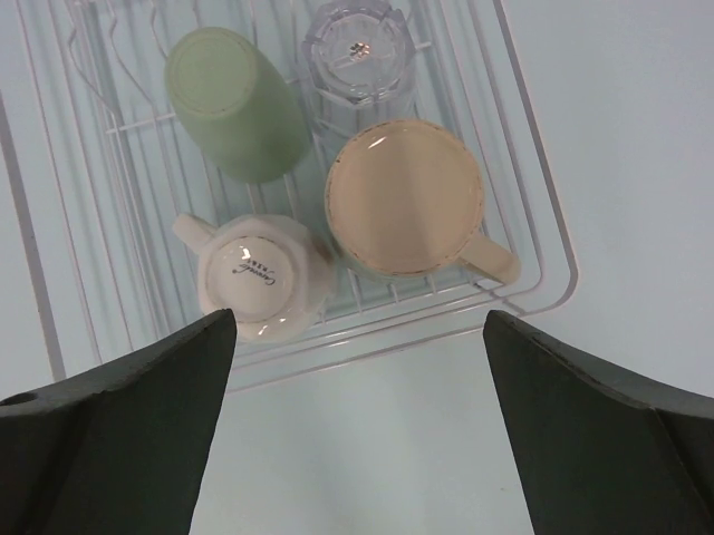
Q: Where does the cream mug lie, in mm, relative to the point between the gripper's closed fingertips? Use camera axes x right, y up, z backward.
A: (22, 50, -58)
